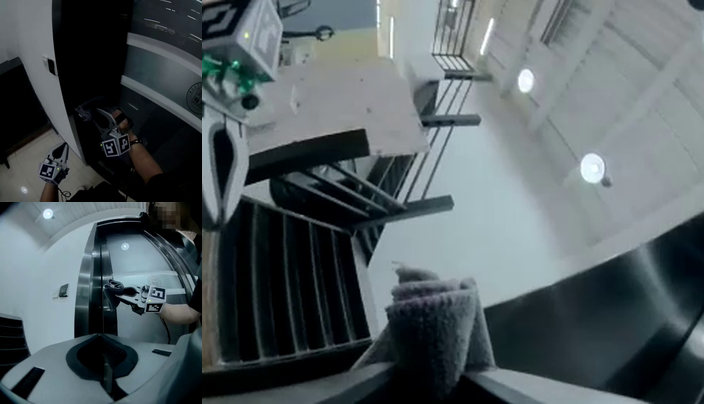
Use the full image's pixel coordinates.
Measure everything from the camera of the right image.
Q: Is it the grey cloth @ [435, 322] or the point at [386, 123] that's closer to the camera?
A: grey cloth @ [435, 322]
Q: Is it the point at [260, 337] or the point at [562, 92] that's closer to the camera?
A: point at [260, 337]
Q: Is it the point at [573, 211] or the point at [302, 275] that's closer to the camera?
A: point at [302, 275]
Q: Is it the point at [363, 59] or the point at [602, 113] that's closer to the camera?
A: point at [363, 59]
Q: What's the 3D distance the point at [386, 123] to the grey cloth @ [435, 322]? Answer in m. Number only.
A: 2.04
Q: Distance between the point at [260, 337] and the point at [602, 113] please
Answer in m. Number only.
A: 5.73
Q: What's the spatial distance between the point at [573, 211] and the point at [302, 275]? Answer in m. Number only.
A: 5.01
